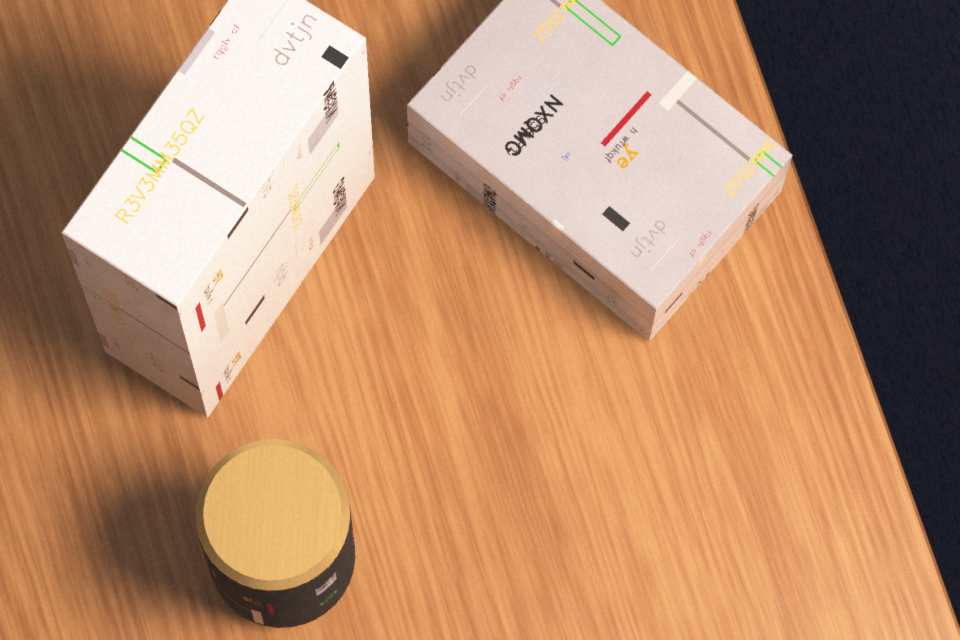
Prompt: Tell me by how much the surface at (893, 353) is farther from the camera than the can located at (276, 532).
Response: Roughly 0.83 meters

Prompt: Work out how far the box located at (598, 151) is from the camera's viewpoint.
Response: Roughly 1.79 meters

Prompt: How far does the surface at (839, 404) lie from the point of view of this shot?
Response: Roughly 1.83 meters

